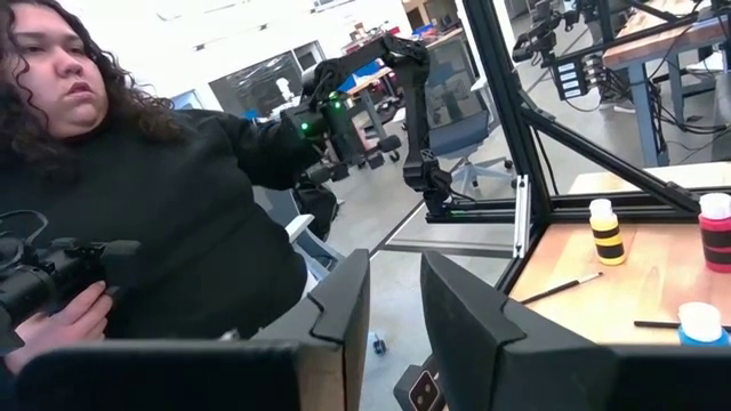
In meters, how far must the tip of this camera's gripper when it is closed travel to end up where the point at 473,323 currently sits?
0.041

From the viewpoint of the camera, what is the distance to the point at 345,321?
6.5 centimetres

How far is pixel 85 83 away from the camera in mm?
506

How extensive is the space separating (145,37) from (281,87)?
1.587 meters

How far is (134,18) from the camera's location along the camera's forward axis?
3.702 metres

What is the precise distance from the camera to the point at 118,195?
0.495 metres

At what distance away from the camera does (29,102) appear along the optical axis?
473 millimetres

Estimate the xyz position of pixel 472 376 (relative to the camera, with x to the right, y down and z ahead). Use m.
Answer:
(0.021, 0.034, 0.072)

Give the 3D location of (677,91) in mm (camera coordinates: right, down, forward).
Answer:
(1993, -702, 2330)

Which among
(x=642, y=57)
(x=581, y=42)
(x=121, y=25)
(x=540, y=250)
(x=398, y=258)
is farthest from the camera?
(x=121, y=25)

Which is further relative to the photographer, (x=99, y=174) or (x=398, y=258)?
(x=398, y=258)

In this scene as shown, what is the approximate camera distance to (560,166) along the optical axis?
249.6cm

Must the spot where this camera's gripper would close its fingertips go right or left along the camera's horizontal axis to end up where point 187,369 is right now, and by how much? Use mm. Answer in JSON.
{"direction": "left", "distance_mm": 27}

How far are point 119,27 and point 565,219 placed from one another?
174.62 inches

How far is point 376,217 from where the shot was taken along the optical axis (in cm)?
329.6

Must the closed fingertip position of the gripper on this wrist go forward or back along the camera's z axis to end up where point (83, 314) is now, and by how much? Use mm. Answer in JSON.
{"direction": "forward", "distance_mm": 273}

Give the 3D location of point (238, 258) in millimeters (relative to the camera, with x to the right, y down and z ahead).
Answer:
(-197, 88, 582)

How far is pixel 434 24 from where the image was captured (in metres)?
4.969

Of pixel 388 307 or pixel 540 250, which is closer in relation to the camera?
pixel 540 250

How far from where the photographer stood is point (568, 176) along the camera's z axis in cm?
234.7

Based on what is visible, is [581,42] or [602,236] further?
[581,42]

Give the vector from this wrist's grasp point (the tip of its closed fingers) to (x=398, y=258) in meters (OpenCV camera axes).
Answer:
(0.222, 0.358, 2.393)

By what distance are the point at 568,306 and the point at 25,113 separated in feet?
2.509

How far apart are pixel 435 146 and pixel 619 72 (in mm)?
1215

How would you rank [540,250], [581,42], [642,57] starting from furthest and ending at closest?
[581,42]
[642,57]
[540,250]

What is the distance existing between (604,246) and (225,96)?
4.597m

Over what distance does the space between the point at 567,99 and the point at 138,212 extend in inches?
75.53
